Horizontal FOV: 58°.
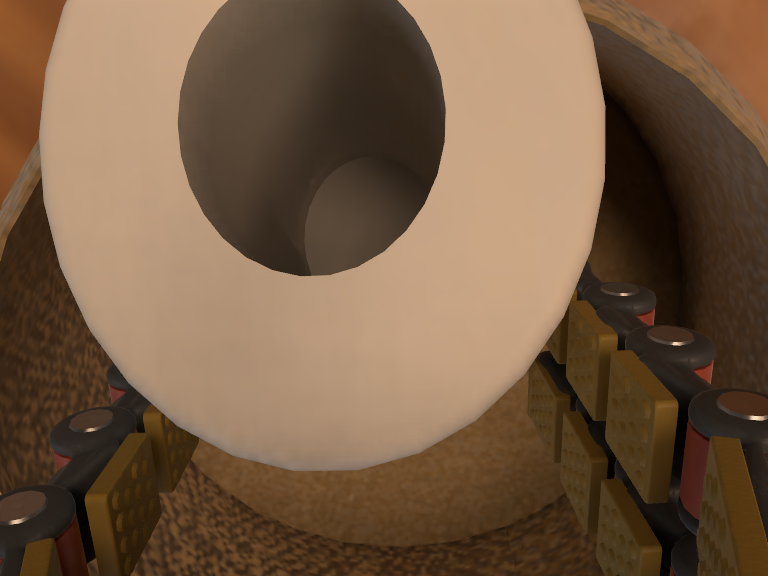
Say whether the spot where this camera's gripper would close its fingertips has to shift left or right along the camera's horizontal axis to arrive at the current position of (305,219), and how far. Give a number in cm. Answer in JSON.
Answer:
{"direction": "left", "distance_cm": 2.1}

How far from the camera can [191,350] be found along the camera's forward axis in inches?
3.95

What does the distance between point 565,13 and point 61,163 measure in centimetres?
7.8

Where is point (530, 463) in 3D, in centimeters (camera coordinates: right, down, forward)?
(7.7, 9.2, 36.6)

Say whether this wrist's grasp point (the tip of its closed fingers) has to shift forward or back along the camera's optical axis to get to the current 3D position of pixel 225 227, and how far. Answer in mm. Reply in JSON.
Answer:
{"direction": "back", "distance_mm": 54}

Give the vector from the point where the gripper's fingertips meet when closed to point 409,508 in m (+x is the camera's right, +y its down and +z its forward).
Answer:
(0.015, 0.098, 0.206)

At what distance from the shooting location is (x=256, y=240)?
13.6 centimetres

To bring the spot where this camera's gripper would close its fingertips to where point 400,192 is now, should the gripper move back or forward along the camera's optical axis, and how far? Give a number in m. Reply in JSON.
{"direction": "forward", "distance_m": 0.030}

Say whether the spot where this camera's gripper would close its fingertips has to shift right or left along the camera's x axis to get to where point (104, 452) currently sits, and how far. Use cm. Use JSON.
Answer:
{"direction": "left", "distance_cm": 4.7}

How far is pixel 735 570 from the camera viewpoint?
71 mm

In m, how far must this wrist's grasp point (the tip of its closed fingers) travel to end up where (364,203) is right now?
0.05

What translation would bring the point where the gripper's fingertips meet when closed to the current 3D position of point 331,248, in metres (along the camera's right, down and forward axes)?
(-0.014, -0.031, 0.030)

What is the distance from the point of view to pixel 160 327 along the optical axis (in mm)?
101

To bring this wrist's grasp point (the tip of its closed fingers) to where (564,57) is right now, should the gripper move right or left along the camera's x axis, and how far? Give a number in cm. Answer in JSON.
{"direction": "right", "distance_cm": 2.7}

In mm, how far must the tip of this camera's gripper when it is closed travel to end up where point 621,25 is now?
107

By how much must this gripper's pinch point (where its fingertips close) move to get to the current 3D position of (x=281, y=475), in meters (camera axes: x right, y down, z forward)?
(-0.053, 0.079, 0.201)

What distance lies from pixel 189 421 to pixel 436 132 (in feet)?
0.24

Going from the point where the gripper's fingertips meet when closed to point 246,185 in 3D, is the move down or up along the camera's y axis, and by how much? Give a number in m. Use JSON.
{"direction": "up", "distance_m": 0.041}

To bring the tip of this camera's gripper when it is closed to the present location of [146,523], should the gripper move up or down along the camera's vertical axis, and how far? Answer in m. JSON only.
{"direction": "down", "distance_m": 0.022}

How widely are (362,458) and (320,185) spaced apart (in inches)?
4.59
